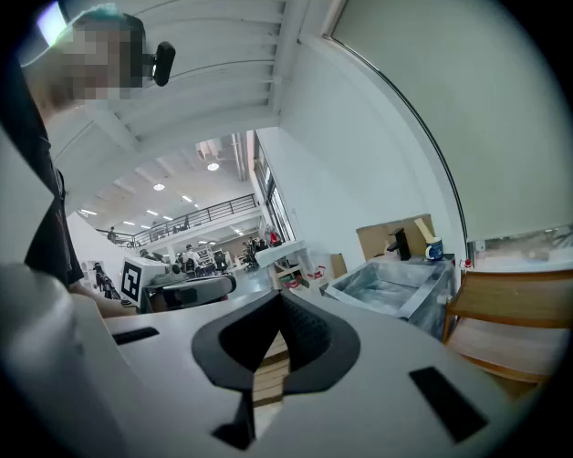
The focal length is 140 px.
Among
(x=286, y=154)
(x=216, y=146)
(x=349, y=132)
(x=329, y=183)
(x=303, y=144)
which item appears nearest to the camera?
(x=349, y=132)

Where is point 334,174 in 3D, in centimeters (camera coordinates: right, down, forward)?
(43.7, -49.2, 116.6)

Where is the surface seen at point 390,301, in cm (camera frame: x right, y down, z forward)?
(52.2, 36.8, 55.7)

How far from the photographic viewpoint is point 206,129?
140.4 centimetres

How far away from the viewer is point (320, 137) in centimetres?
113.7

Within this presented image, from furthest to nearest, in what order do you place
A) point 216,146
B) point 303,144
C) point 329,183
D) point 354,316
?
point 216,146 → point 303,144 → point 329,183 → point 354,316

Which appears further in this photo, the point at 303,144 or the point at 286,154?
the point at 286,154

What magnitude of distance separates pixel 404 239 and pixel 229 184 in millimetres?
6069

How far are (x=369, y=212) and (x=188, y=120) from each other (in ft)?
7.864

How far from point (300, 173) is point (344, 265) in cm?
128.1

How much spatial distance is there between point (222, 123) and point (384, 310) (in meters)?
2.391

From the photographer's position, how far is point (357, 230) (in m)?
1.094

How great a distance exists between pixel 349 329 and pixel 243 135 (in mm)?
5924

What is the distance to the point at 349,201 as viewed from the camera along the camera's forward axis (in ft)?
3.629

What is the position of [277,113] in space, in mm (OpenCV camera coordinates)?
(-119, -1649, 1615)

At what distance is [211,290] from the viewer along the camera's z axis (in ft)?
0.520

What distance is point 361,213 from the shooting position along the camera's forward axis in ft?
3.309

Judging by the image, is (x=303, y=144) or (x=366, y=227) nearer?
(x=366, y=227)

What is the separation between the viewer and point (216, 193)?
538.8cm

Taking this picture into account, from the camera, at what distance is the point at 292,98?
1267 mm

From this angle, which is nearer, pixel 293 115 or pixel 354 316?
pixel 354 316

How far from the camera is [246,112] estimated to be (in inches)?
59.60

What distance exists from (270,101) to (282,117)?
281mm
